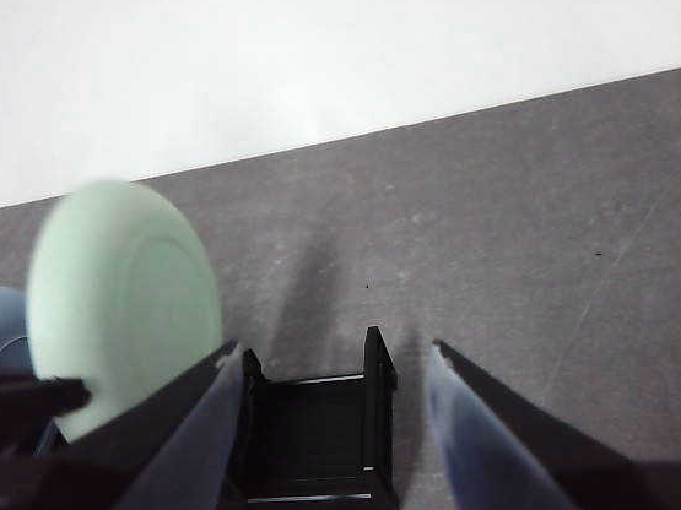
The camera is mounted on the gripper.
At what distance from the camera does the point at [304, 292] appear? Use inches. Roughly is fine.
24 in.
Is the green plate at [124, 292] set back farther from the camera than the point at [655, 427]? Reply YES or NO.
NO.
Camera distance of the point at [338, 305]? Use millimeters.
577 mm.
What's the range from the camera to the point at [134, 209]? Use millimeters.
346 mm.
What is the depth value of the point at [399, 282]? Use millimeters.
576 mm.
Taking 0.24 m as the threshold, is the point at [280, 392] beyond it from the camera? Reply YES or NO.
YES.
